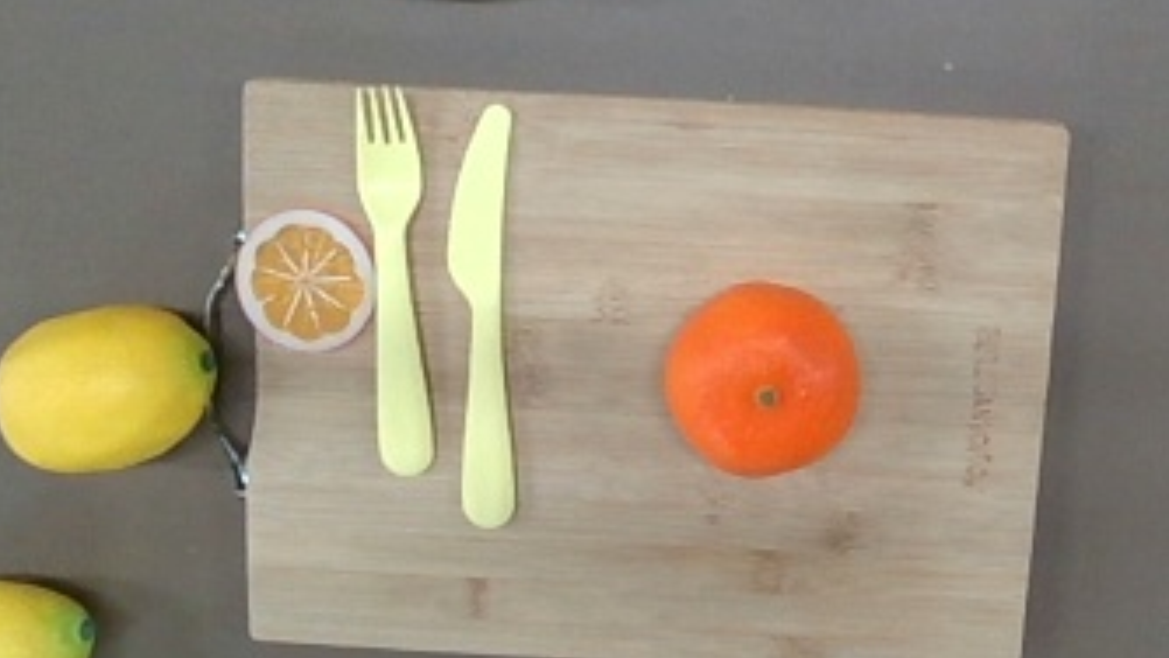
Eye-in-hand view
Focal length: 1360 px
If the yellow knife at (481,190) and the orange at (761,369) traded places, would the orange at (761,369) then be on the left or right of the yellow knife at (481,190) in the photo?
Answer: left
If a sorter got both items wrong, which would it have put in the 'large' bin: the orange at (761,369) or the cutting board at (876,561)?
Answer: the orange
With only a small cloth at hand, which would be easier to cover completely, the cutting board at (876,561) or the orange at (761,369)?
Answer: the orange
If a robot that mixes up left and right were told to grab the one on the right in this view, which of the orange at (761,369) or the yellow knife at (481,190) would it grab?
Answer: the yellow knife
